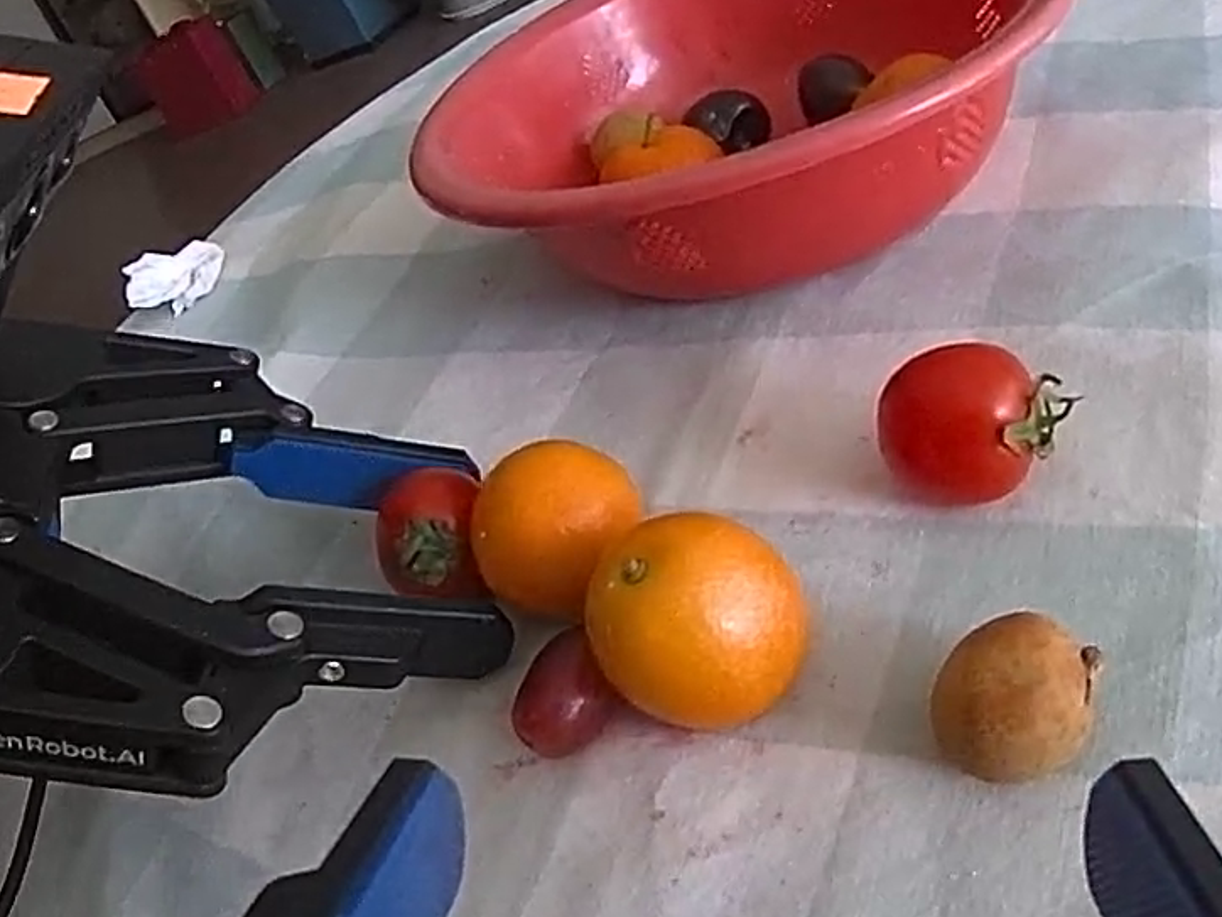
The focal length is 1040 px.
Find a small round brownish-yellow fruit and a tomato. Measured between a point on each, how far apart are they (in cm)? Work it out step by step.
Small round brownish-yellow fruit: at (1011, 699), depth ≈ 15.2 cm
Tomato: at (964, 417), depth ≈ 19.1 cm
Offset in the image plane ≈ 4.6 cm
Depth offset = 19.1 - 15.2 = 3.9 cm
Straight-line distance = sqrt(offset in the image plane^2 + depth offset^2) = sqrt(4.6^2 + 3.9^2) = 6.0 cm
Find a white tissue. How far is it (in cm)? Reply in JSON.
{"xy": [157, 279], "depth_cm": 39.1}
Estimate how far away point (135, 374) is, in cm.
21.6
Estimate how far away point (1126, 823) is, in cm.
10.1
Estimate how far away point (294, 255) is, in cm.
39.2
